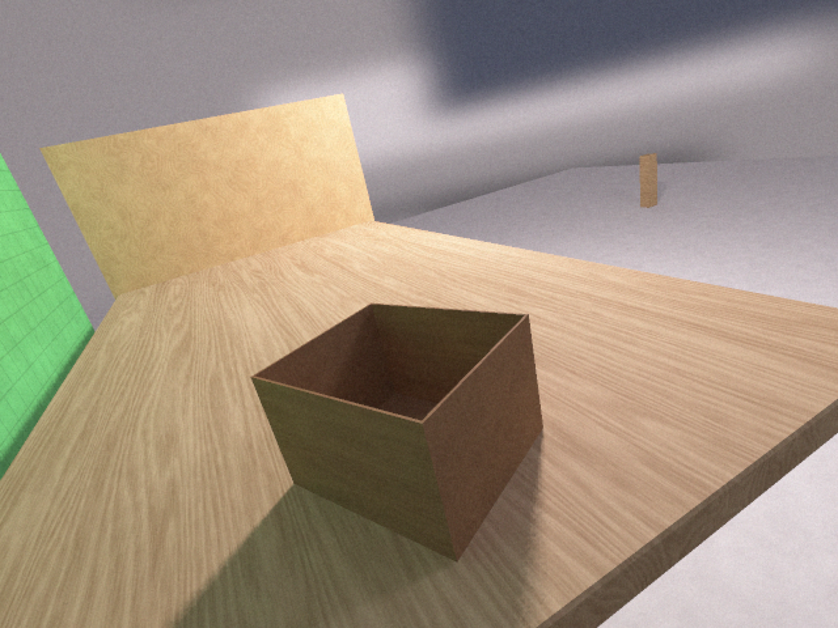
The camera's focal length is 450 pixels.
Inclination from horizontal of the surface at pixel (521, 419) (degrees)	90
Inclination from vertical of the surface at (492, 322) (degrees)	0
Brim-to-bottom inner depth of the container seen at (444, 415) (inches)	4
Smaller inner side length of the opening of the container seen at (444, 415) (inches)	5
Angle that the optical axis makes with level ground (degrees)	22
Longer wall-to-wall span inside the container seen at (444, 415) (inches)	5
